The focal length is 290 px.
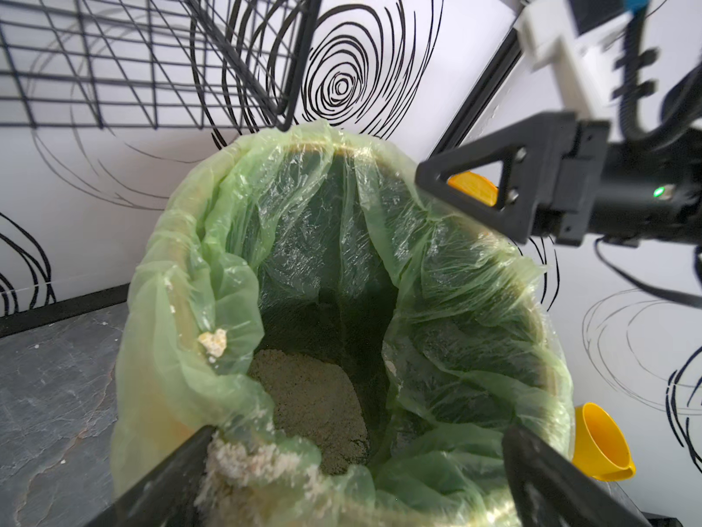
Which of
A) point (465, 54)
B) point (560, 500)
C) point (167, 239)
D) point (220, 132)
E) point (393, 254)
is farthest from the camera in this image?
point (465, 54)

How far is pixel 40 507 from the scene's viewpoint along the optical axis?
0.785ft

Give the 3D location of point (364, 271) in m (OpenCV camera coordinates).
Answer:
(0.014, 0.008, 0.300)

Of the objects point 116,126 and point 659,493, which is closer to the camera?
point 116,126

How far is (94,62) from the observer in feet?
0.748

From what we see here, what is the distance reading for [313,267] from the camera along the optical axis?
29.1 centimetres

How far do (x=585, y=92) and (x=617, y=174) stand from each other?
0.164 feet

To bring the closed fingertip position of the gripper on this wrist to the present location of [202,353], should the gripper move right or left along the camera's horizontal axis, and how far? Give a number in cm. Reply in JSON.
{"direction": "left", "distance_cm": 5.3}

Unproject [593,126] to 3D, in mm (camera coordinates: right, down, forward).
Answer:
(126, -66, 149)

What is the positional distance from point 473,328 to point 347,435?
0.195 metres

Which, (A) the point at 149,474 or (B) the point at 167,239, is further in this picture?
(B) the point at 167,239

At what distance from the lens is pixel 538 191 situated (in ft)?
0.516

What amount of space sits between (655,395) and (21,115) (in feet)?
2.764

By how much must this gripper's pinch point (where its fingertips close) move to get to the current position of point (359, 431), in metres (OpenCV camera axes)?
(0.006, 0.128, 0.238)

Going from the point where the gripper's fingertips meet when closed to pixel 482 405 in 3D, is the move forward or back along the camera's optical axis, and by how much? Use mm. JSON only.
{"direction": "forward", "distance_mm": 94}

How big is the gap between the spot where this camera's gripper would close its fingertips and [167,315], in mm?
75

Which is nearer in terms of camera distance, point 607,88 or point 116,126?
point 607,88

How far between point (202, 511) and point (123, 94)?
11.75 inches

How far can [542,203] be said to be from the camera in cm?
16.0

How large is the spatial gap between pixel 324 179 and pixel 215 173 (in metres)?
0.093

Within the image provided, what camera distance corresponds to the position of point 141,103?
264 mm

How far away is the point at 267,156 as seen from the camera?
183 mm

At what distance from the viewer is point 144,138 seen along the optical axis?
28.7cm

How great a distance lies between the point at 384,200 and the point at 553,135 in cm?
12.9

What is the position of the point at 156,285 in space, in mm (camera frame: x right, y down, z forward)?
(-70, 7, 108)

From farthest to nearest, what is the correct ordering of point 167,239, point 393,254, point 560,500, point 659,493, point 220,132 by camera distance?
1. point 659,493
2. point 220,132
3. point 393,254
4. point 167,239
5. point 560,500

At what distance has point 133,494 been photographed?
6.6 centimetres
